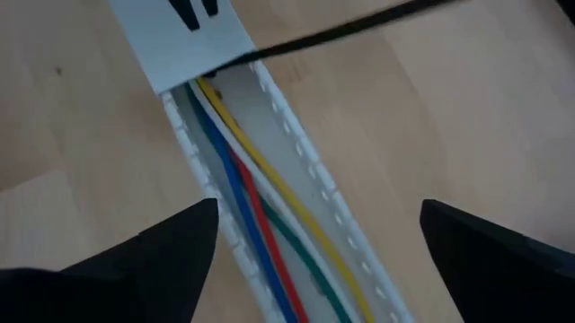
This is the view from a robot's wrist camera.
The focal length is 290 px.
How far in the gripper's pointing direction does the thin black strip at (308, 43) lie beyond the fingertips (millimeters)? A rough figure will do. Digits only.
113
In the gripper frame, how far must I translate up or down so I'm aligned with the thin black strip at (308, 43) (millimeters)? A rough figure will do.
up by 62
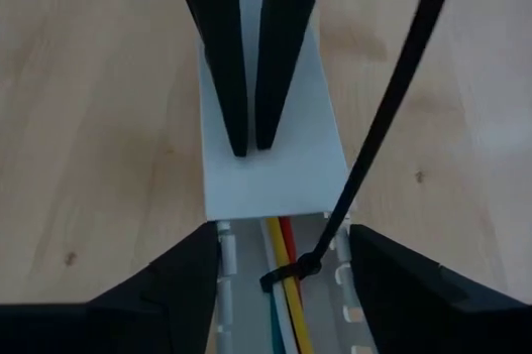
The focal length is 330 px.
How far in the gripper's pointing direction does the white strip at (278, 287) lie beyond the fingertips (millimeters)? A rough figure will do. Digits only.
5
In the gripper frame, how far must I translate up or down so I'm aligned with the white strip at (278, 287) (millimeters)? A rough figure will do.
down by 24
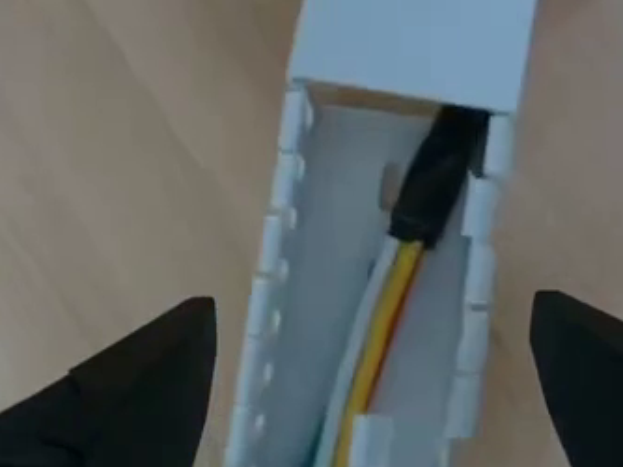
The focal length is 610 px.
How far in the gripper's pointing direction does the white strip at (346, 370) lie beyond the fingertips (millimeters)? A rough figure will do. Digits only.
44
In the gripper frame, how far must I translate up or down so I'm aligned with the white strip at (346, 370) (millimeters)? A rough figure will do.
down by 39
